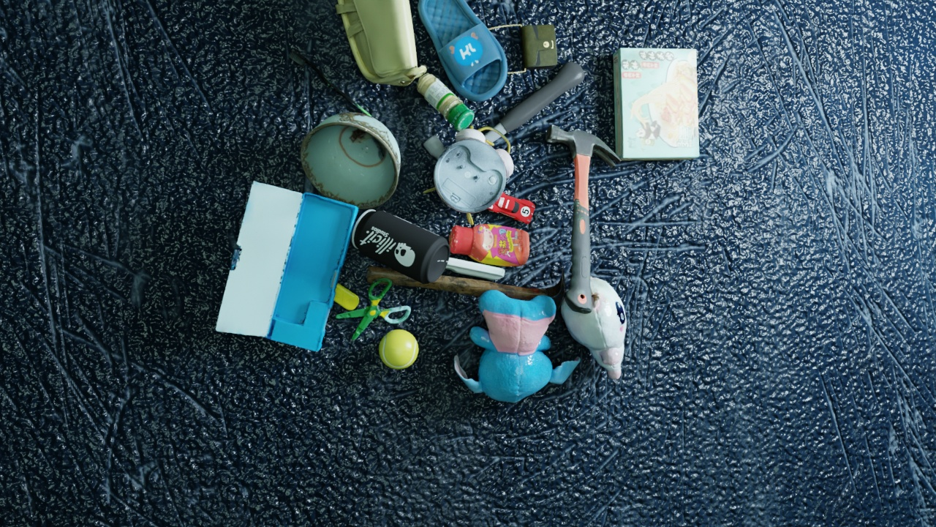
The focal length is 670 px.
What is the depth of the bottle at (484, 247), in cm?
113.9
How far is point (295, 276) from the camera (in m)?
1.037
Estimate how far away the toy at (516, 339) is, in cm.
111.8
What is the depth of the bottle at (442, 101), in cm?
112.0
